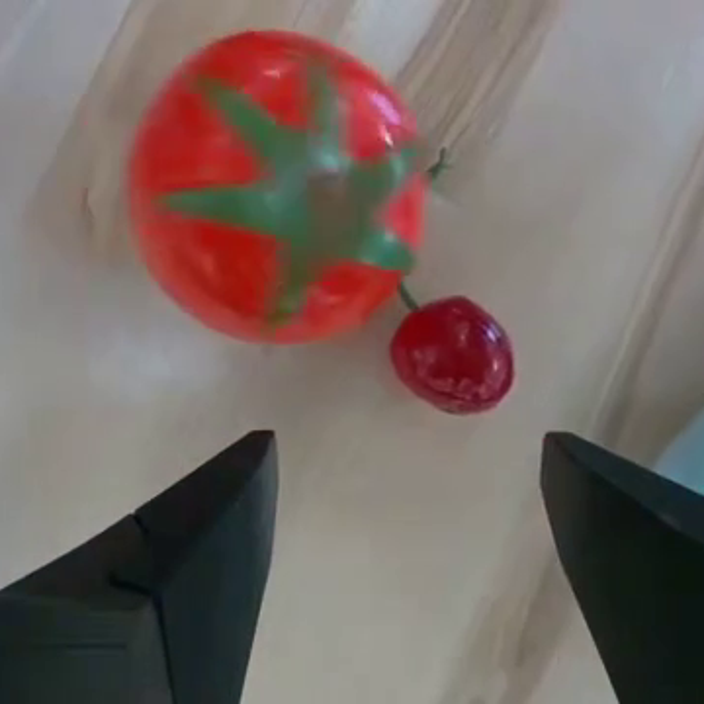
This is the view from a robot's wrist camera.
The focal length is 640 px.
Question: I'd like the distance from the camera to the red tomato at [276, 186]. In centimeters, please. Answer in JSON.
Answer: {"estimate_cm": 10.1}

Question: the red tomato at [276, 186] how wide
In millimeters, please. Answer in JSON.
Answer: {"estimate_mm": 51}

